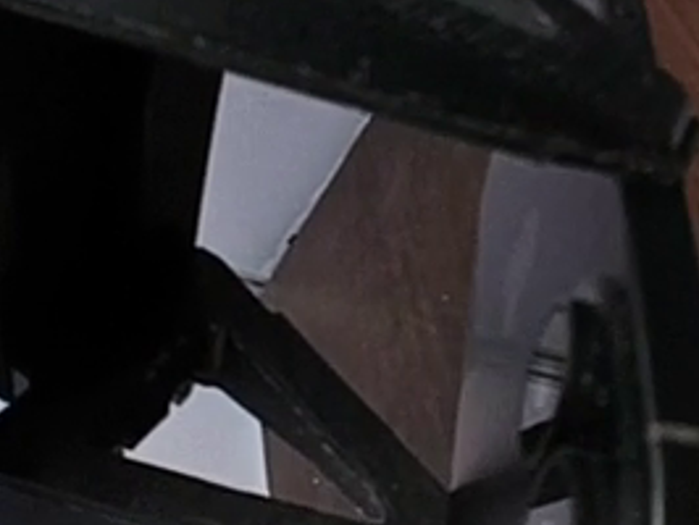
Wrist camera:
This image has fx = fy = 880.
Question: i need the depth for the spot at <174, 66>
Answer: 135 mm

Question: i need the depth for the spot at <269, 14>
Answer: 73 mm

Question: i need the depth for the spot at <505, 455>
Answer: 102 mm

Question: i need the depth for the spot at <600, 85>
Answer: 76 mm

